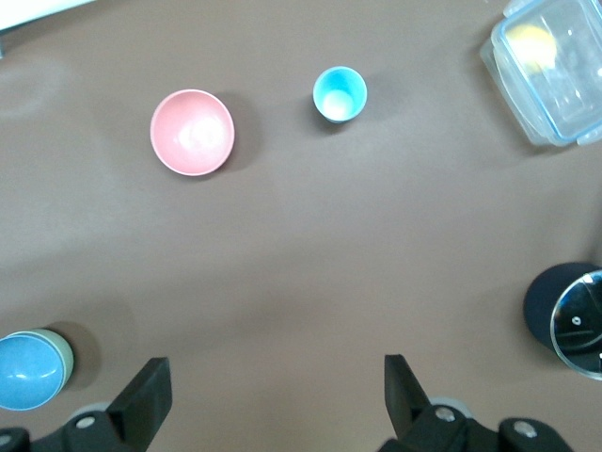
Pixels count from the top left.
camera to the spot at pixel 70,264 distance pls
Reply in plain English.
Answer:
The spot at pixel 70,264 is at a depth of 0.667 metres.
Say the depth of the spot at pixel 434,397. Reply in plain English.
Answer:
The scene depth at the spot at pixel 434,397 is 0.652 metres.
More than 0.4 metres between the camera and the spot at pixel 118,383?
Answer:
Yep.
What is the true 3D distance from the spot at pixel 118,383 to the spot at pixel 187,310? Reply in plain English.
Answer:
The straight-line distance between the spot at pixel 118,383 and the spot at pixel 187,310 is 0.205 metres.
